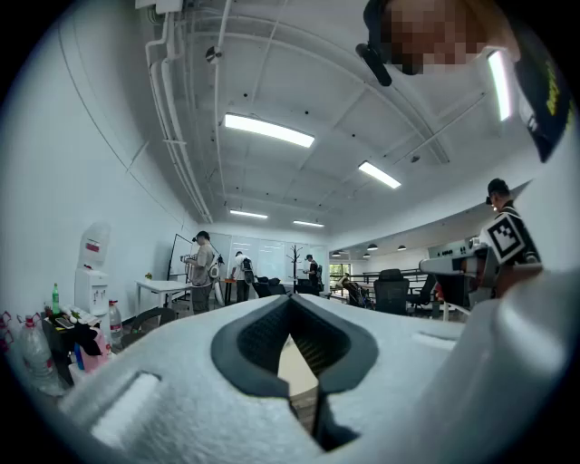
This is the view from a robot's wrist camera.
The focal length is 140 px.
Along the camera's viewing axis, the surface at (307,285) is 251 centimetres out.
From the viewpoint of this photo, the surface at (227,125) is 140 centimetres away.
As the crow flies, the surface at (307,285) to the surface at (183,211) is 367 centimetres.
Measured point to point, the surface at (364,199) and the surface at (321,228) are 247 centimetres apart.
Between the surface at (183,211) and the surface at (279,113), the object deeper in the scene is the surface at (183,211).
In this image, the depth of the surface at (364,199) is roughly 475 centimetres.
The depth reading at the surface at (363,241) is 456 centimetres.
